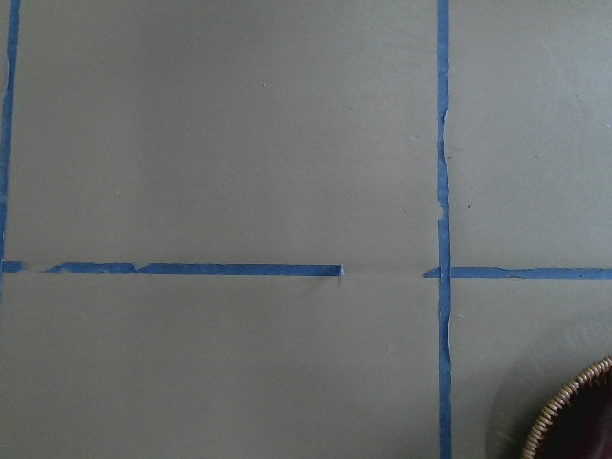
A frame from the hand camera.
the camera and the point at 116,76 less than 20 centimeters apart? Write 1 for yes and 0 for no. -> 0
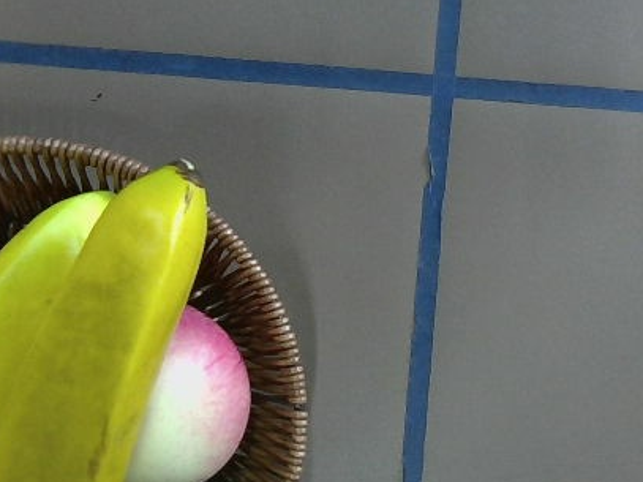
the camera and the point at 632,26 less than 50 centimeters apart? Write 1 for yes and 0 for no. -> 1
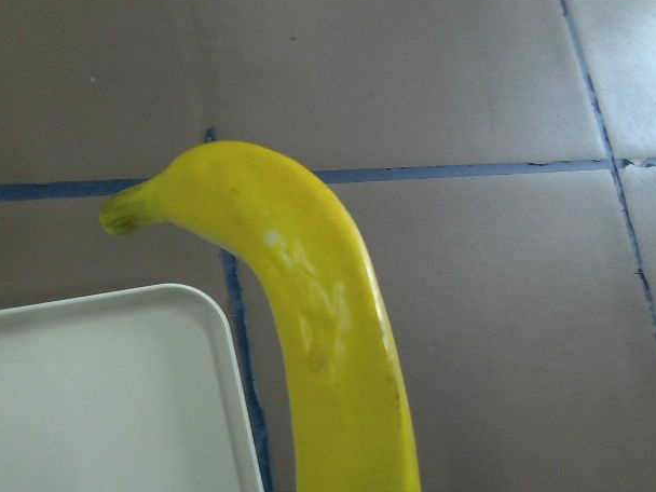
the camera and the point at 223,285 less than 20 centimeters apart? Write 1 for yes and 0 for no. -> 0
